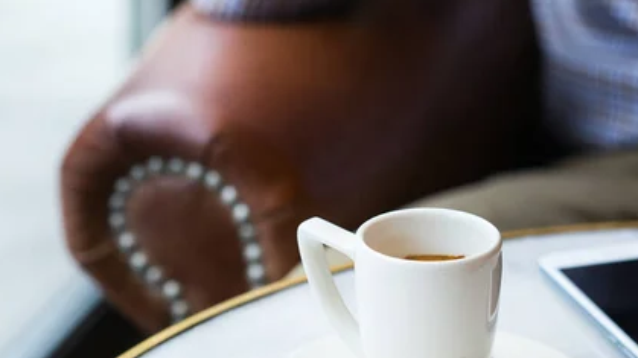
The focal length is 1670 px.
Operator: Grasp planning: width of the cup handle?
Robot: 0.018 metres
Operator: What's the distance from my viewpoint to the cup handle?
Robot: 0.610 metres
Operator: How long is it, the cup handle?
Robot: 0.053 metres
Operator: please estimate depth for the white coffee cup
Robot: 0.576 metres
